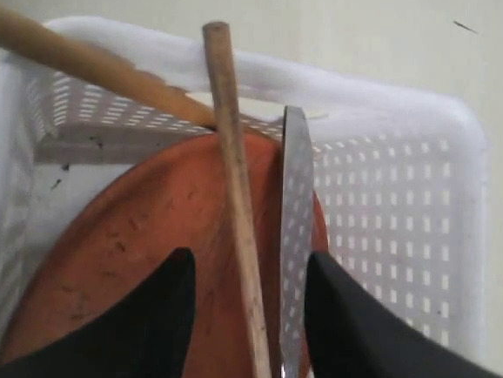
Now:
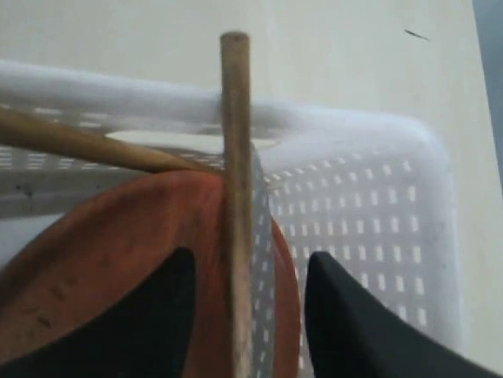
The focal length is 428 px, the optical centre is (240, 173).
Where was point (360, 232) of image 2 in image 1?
[393, 203]
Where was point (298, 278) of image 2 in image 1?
[330, 244]
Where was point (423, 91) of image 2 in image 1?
[465, 82]
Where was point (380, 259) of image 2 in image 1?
[410, 228]
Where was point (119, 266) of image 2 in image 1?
[182, 208]
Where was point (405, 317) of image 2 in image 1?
[429, 282]
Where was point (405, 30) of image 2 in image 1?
[455, 22]
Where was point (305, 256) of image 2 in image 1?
[338, 223]
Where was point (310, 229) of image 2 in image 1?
[345, 199]
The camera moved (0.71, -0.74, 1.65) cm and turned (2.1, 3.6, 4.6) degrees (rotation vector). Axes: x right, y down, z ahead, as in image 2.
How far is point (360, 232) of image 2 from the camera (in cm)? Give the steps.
Same point in image 1: (393, 203)
Lens distortion: small
Without the rotation = (393, 203) rotated by (-2.1, -3.6, -4.6) degrees = (366, 207)
Shift in y = 207 − 232 = -25 px
Pixels from centre = 207 − 173 = 34 px
Depth = (focal length × move down − pixels from centre × move ahead) / shift = (428 × (-0.74) − 34 × 1.65) / (-25) = (-316.72 − 56.1) / (-25) = -372.82 / (-25) = 14.9 cm
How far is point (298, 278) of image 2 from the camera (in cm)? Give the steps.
Same point in image 1: (330, 244)
Lens distortion: small
Without the rotation = (330, 244) rotated by (-2.1, -3.6, -4.6) degrees = (309, 253)
Shift in y = 253 − 278 = -25 px
Pixels from centre = 253 − 173 = 80 px
Depth = (focal length × move down − pixels from centre × move ahead) / shift = (428 × (-0.74) − 80 × 1.65) / (-25) = (-316.72 − 132) / (-25) = -448.72 / (-25) = 17.9 cm
